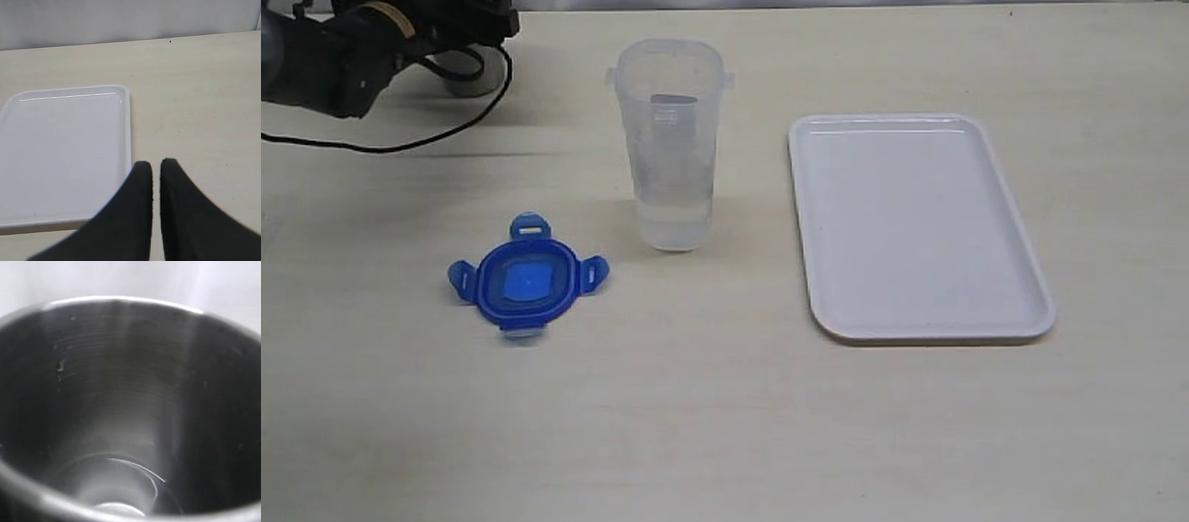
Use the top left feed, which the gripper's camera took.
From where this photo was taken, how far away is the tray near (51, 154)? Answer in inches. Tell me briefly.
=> Somewhere near 16.5 in.
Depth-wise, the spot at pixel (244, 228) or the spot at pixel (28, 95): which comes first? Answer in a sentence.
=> The spot at pixel (244, 228) is nearer.
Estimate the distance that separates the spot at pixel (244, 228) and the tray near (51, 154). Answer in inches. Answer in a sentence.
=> I get 14.7 in.
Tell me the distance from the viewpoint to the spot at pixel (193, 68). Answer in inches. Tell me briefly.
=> Approximately 23.1 in.
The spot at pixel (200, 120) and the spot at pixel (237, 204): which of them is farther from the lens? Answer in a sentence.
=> It's the spot at pixel (200, 120).
